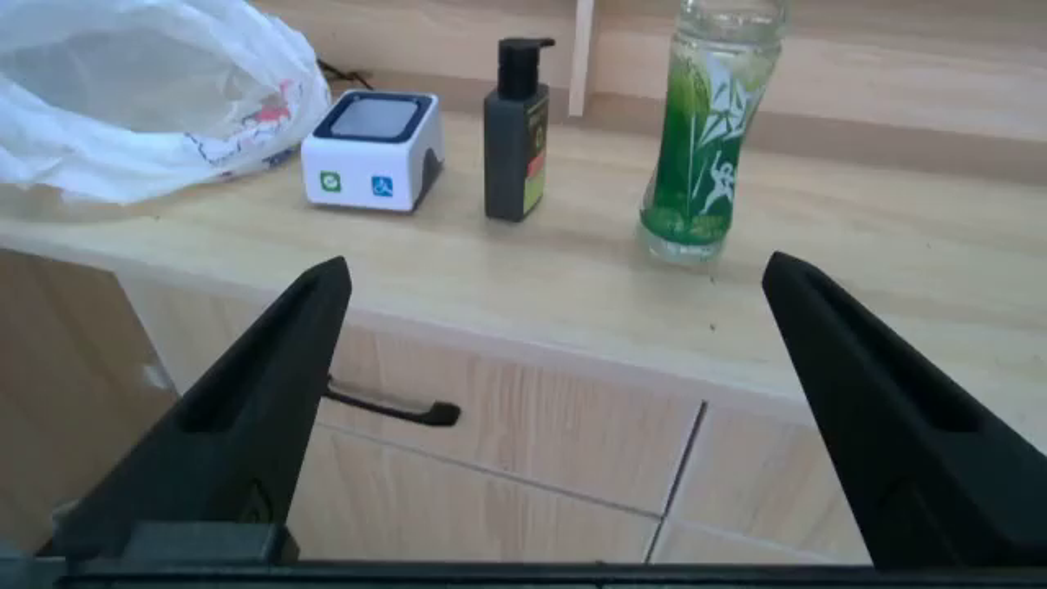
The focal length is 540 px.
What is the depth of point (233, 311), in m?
0.400
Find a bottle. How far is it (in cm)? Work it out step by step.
Position in the image: (517, 103)
Endpoints: (509, 219), (521, 38)
Span in pixels = √((521 − 509)² + (219 − 38)²) = 181 px
Real span ≈ 13.9 cm
Distance from the camera = focal length × real span / span in pixels = 540 × 13.9 / 181 = 41.5 cm
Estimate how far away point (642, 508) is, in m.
0.403
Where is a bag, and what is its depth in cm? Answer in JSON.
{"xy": [166, 95], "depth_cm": 63.9}
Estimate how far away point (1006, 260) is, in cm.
42.9
